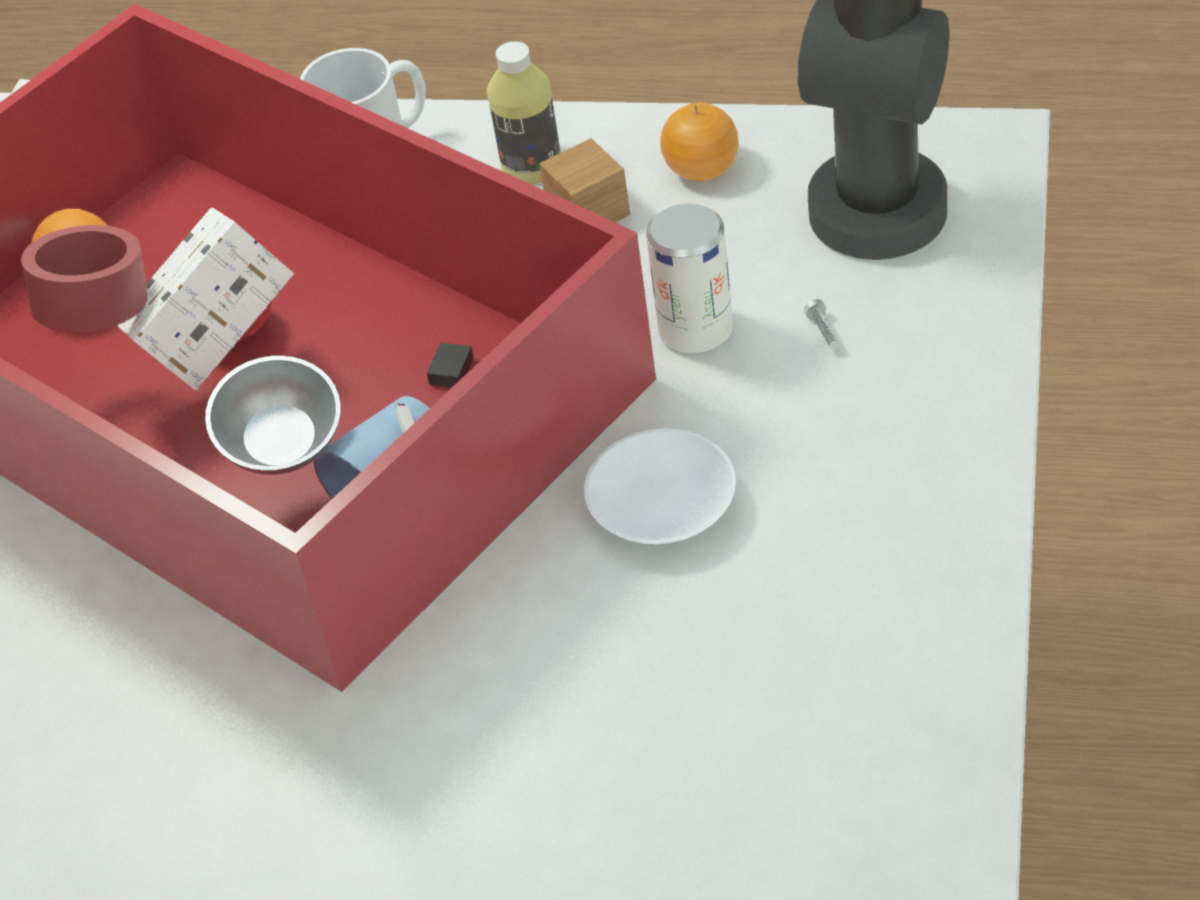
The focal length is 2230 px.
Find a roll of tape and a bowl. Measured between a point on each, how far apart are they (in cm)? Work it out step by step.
Roll of tape: pixel (85, 278), depth: about 181.6 cm
Bowl: pixel (273, 415), depth: about 182.4 cm
Difference across the image: about 18.9 cm
Depth difference = 182.4 - 181.6 = 0.8 cm
Straight-line distance = sqrt(difference across the image^2 + depth difference^2) = sqrt(18.9^2 + 0.8^2) = 18.9 cm
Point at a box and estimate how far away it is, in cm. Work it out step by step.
Pixel: (206, 298)
Opposite edges: (155, 356), (253, 239)
Apparent span = sqrt((253 - 155)^2 + (356 - 239)^2) = 153 px
Real span: about 12.8 cm
Distance from the camera = focal length * real span / apparent span = 2230 * 12.8 / 153 = 186.6 cm
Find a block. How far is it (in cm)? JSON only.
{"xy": [449, 364], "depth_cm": 193.0}
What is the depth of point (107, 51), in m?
2.062
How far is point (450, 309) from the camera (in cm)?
199.8
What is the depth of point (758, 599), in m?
1.742
